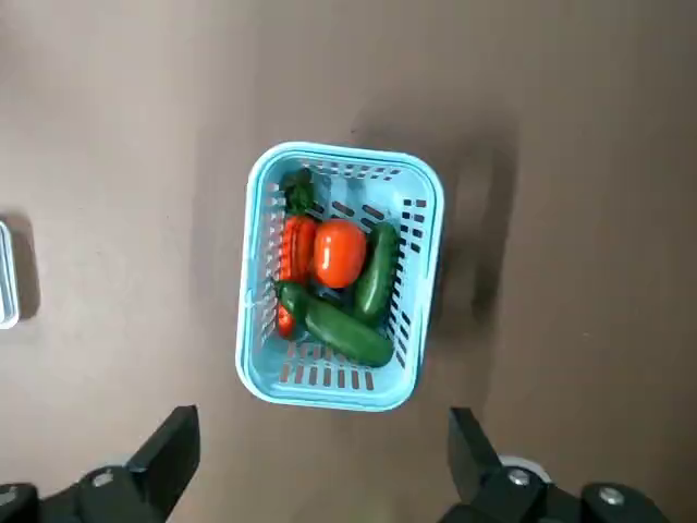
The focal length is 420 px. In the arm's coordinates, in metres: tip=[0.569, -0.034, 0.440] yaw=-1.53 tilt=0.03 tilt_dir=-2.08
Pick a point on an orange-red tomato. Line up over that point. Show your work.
Orange-red tomato: at (340, 240)
Spot straight below the gripper: (336, 269)
Error right in the image ≈ 0.005 m
Error up in the image ≈ 0.036 m
Image right, in the arm's axes = (cos(yaw), sin(yaw)) = (cos(-1.53), sin(-1.53)) = (0.041, -0.999)
Image up, in the arm's axes = (-sin(yaw), cos(yaw)) = (0.999, 0.041)
Move = error right * image right + error up * image up = 0.005 * (0.041, -0.999) + 0.036 * (0.999, 0.041) = (0.036, -0.004) m
New position = tip + move = (0.569, -0.034) + (0.036, -0.004) = (0.605, -0.038) m
Distance to move = sqrt(0.036^2 + (-0.004)^2) = 0.036 m
Lined up before moving (within 0.02 m)? 0.036 >= 0.02, so no
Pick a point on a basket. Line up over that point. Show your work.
Basket: at (366, 187)
Spot straight below the gripper: (336, 269)
Error right in the image ≈ 0.041 m
Error up in the image ≈ 0.100 m
Image right, in the arm's axes = (cos(yaw), sin(yaw)) = (cos(-1.53), sin(-1.53)) = (0.041, -0.999)
Image up, in the arm's axes = (-sin(yaw), cos(yaw)) = (0.999, 0.041)
Move = error right * image right + error up * image up = 0.041 * (0.041, -0.999) + 0.100 * (0.999, 0.041) = (0.102, -0.037) m
New position = tip + move = (0.569, -0.034) + (0.102, -0.037) = (0.671, -0.071) m
Distance to move = sqrt(0.102^2 + (-0.037)^2) = 0.109 m
Lined up before moving (within 0.02 m)? 0.109 >= 0.02, so no
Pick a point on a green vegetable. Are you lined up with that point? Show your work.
Green vegetable: at (352, 338)
Spot straight below the gripper: (336, 269)
Error right in the image ≈ 0.020 m
Error up in the image ≈ -0.086 m
Image right, in the arm's axes = (cos(yaw), sin(yaw)) = (cos(-1.53), sin(-1.53)) = (0.041, -0.999)
Image up, in the arm's axes = (-sin(yaw), cos(yaw)) = (0.999, 0.041)
Move = error right * image right + error up * image up = 0.020 * (0.041, -0.999) + (-0.086) * (0.999, 0.041) = (-0.085, -0.024) m
New position = tip + move = (0.569, -0.034) + (-0.085, -0.024) = (0.484, -0.058) m
Distance to move = sqrt((-0.085)^2 + (-0.024)^2) = 0.088 m
Lined up (within 0.02 m)? 0.088 >= 0.02, so no
